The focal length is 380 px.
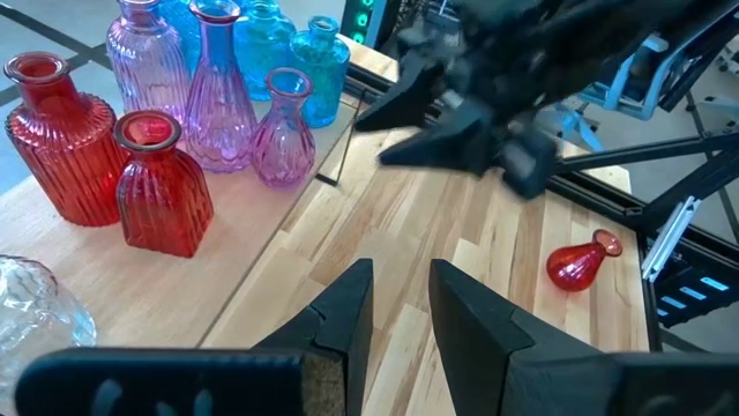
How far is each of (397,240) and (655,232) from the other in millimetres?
499

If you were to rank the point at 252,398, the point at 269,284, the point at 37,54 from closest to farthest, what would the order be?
the point at 252,398
the point at 37,54
the point at 269,284

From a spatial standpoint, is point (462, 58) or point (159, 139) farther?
point (462, 58)

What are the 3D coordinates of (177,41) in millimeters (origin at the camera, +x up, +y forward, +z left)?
(143, 311, 163)

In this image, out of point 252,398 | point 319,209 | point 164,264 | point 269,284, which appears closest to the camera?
point 252,398

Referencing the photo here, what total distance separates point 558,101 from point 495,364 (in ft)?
0.971

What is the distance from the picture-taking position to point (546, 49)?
10.48 inches

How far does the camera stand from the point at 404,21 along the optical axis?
237.9 cm

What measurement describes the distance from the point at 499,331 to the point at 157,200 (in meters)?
0.252

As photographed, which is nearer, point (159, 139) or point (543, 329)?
point (543, 329)

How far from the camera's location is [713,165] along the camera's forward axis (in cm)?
57.3

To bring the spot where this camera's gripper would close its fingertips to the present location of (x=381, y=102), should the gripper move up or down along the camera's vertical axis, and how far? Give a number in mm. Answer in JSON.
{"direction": "up", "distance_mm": 104}

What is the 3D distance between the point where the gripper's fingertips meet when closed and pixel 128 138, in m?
0.205

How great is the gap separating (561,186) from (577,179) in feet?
0.157

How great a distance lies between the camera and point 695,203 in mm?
612

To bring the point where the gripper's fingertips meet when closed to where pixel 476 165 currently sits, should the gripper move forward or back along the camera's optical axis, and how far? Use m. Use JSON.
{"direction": "forward", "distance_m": 0.168}

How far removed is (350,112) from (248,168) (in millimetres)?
157

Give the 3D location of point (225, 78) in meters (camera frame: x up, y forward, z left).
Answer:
(0.109, 0.304, 0.119)

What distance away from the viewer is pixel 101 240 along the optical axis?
290 mm

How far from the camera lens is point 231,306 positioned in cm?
43.0

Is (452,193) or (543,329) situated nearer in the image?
(543,329)

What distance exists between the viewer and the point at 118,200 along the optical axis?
0.252m

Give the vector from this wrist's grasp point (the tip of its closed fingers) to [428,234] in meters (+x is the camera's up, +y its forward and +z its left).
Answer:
(-0.015, 0.459, -0.076)

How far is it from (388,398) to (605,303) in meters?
0.385

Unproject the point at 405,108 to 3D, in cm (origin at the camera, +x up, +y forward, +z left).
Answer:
(8.4, 30.5, -2.8)

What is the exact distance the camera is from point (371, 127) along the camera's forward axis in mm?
297

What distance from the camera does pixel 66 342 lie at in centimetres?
21.8
